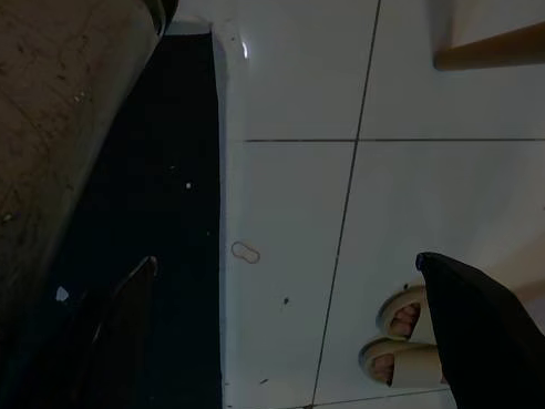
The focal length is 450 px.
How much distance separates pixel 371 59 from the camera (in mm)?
610

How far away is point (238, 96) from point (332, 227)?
10.61 inches

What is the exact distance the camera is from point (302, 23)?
22.43 inches

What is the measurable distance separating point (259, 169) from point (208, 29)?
0.20 m

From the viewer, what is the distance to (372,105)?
645 mm

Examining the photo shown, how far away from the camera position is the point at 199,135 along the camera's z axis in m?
0.60

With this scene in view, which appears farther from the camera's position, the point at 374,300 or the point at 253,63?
the point at 374,300

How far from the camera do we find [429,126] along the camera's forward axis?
2.235 ft

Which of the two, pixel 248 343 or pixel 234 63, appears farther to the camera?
pixel 248 343

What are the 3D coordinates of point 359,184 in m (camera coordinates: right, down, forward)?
(0.135, -0.031, 0.703)

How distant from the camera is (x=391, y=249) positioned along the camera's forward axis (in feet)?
2.57

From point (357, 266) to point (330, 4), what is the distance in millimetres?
427

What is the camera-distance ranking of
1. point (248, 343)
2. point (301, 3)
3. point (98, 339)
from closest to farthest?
point (98, 339) → point (301, 3) → point (248, 343)

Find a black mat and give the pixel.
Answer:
(174, 222)

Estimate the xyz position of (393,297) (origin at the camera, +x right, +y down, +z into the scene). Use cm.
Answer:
(22.3, 17.2, 82.9)

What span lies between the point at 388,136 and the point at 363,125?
45 millimetres

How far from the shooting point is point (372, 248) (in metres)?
0.77

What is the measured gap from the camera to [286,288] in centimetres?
77.0
